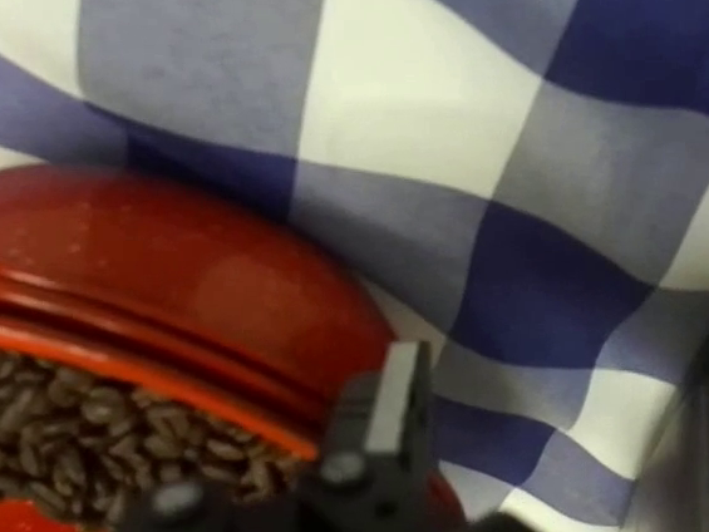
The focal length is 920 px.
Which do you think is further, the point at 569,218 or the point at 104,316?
the point at 569,218

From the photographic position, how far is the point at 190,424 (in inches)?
8.53

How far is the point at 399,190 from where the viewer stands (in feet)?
0.626

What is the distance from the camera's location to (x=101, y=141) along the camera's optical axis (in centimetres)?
20.6

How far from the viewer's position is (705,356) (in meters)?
0.196

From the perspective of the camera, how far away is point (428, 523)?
106 millimetres

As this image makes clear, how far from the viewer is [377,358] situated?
0.183m

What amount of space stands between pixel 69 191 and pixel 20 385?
0.061 meters

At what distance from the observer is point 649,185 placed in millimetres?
168

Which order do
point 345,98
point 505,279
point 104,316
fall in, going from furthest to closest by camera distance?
point 505,279, point 345,98, point 104,316

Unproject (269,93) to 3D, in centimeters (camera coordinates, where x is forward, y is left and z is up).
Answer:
(18.0, 1.6, 3.3)

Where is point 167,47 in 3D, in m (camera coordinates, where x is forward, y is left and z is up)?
(0.179, 0.034, 0.040)

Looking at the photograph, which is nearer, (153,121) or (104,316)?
(104,316)

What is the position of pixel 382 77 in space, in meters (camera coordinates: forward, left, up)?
(0.169, -0.005, 0.034)

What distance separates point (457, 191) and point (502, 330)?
4.8 cm

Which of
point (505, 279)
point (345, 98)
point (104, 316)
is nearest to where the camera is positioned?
point (104, 316)

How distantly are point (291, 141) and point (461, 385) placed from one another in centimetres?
8.9

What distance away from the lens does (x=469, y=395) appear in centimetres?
24.7

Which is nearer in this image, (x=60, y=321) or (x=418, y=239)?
(x=60, y=321)

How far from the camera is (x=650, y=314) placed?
7.84 inches

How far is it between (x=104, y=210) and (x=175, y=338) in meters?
0.032

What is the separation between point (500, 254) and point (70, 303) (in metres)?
0.088

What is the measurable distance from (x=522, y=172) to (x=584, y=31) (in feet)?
0.117
